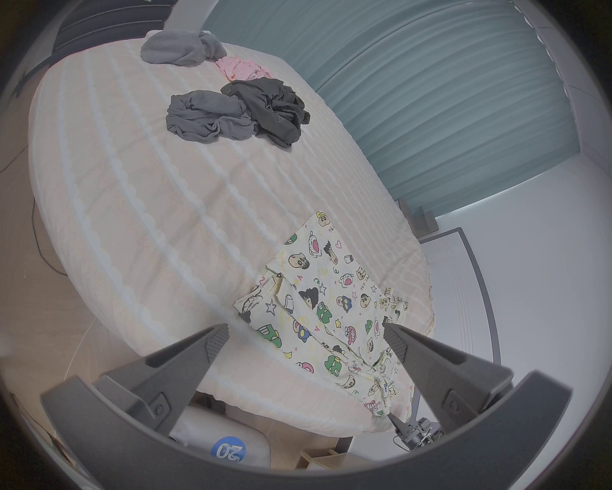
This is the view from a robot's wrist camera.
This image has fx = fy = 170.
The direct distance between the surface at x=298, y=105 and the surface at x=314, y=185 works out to 11.2 in.
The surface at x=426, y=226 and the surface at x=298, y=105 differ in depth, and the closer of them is the surface at x=298, y=105.
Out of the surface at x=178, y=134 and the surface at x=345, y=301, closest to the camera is the surface at x=178, y=134.
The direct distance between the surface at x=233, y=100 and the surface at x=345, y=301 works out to 20.7 in.
